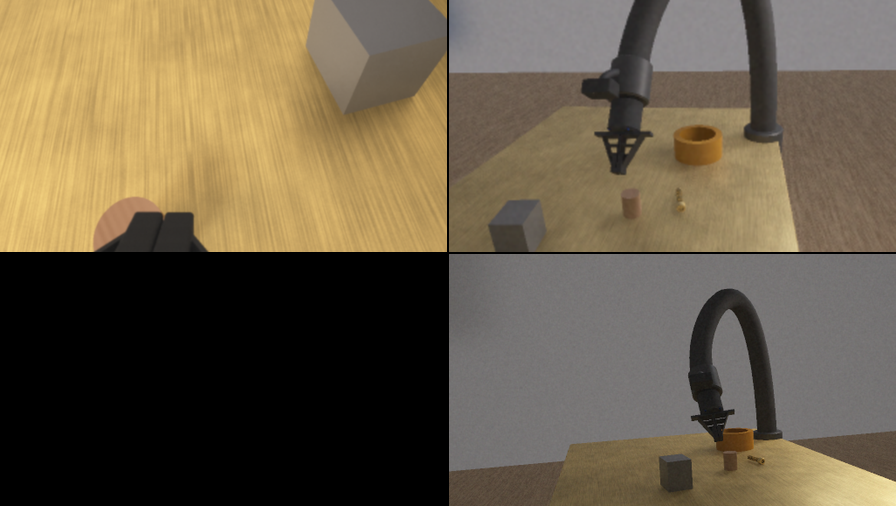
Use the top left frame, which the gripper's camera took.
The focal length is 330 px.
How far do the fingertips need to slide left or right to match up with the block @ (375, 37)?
Right: 3.8 in.
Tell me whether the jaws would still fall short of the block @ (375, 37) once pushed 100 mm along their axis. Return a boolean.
False
